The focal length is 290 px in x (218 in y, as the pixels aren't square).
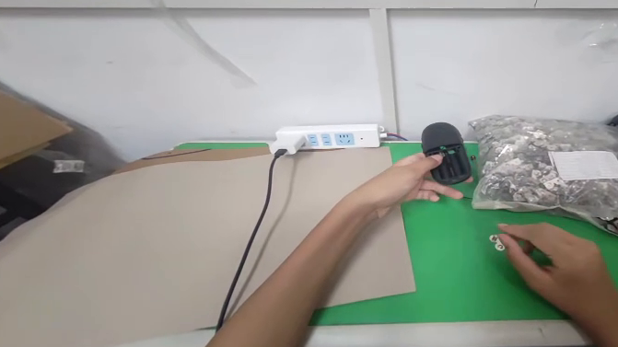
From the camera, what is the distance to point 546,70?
36.2 centimetres

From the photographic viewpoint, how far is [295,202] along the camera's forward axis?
51.7 cm

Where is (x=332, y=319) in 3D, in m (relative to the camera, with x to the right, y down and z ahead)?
(0.033, 0.201, 0.366)

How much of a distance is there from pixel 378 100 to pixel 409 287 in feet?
1.230

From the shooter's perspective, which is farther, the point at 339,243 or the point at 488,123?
the point at 488,123

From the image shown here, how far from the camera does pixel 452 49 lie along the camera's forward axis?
38.3 centimetres

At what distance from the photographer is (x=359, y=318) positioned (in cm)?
35.5

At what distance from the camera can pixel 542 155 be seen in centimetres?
34.3

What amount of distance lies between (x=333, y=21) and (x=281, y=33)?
0.088 meters

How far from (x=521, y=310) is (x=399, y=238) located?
0.173 meters

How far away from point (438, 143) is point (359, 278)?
23.9 centimetres

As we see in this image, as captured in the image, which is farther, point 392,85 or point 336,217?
point 392,85

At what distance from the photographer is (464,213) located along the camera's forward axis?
1.291 ft

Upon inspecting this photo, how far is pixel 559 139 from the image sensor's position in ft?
1.140

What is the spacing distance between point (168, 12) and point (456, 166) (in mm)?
500

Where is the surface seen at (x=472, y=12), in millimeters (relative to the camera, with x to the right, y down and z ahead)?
(210, -299, 317)

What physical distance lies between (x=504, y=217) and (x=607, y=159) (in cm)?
19.0

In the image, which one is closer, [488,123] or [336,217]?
[336,217]

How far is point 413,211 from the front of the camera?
1.408 feet

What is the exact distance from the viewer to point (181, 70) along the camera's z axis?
1.944 ft

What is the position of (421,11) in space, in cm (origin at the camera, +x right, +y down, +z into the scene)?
(14.1, -30.3, 34.4)
